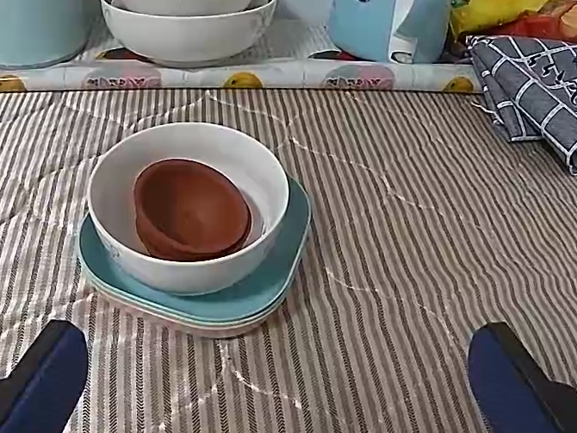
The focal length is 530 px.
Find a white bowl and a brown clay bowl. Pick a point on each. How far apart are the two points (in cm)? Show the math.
White bowl: at (217, 147), depth ≈ 35.4 cm
Brown clay bowl: at (193, 212), depth ≈ 32.9 cm
Difference in the image plane ≈ 4.4 cm
Depth difference = 35.4 − 32.9 = 2.5 cm
Total distance = √(difference in the image plane² + depth difference²) = √(4.4² + 2.5²) = 5.1 cm
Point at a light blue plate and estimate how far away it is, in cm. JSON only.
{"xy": [260, 291], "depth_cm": 31.0}
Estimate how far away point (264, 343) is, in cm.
31.9
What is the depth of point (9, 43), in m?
0.510
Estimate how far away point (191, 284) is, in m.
0.286
